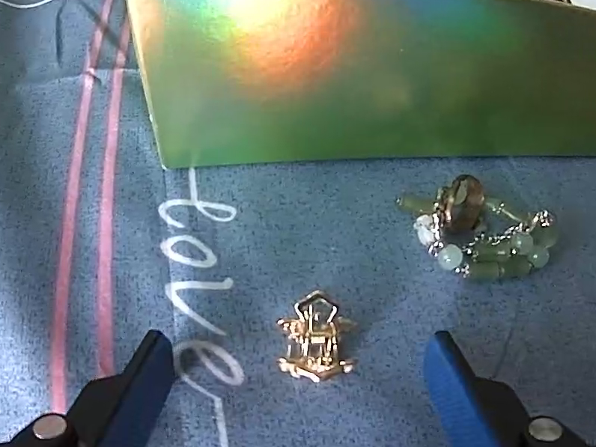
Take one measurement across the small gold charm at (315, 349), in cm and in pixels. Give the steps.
True span ≈ 2.7 cm
Edge pixels: (313, 291), (317, 382)
Apparent span = √((317 − 313)² + (382 − 291)²) = 91 px
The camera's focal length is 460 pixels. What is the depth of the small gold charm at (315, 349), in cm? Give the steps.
Depth = focal length × true span ÷ apparent span = 460 × 2.7 ÷ 91 = 13.6 cm
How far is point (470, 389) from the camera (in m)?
0.09
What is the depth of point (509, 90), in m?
0.14
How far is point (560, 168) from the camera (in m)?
0.17
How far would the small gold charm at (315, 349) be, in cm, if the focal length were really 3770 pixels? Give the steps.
Depth = focal length × true span ÷ apparent span = 3770 × 2.7 ÷ 91 = 111.9 cm
